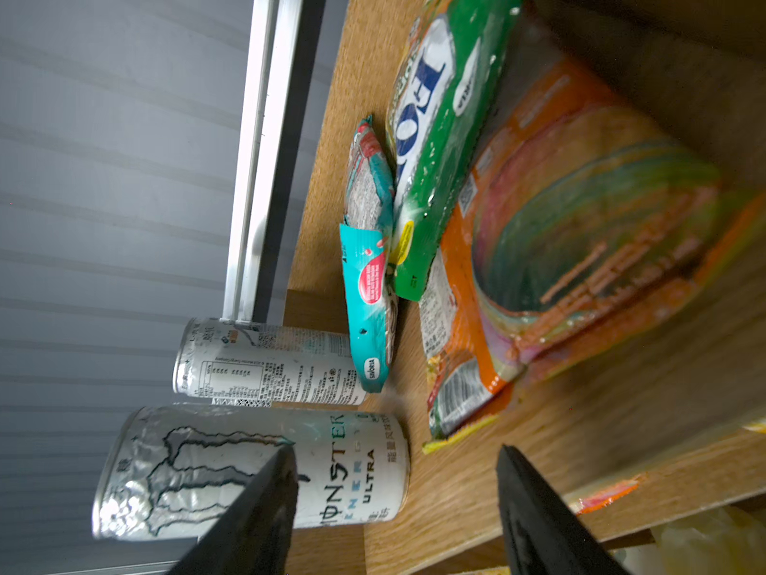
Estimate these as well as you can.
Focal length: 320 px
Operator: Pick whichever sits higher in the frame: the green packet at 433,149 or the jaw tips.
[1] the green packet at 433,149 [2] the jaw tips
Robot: [1] the green packet at 433,149
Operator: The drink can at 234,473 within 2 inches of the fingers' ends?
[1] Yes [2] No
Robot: [2] No
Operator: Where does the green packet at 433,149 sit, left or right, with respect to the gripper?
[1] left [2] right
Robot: [2] right
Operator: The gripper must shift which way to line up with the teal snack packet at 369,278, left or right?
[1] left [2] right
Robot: [1] left
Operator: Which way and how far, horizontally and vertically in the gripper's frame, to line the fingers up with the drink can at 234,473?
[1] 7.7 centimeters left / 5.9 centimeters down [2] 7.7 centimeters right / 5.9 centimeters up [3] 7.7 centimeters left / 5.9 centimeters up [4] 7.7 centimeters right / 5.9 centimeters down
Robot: [1] 7.7 centimeters left / 5.9 centimeters down
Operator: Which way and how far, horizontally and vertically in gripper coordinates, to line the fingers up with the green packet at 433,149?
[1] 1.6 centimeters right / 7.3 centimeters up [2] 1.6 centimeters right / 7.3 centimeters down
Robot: [1] 1.6 centimeters right / 7.3 centimeters up
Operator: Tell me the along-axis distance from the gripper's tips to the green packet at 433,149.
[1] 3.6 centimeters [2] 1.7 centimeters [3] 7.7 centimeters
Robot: [3] 7.7 centimeters
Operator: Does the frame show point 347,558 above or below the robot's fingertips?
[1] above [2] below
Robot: [2] below
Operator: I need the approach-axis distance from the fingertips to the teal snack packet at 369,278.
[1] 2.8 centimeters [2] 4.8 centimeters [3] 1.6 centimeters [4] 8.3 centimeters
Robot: [4] 8.3 centimeters
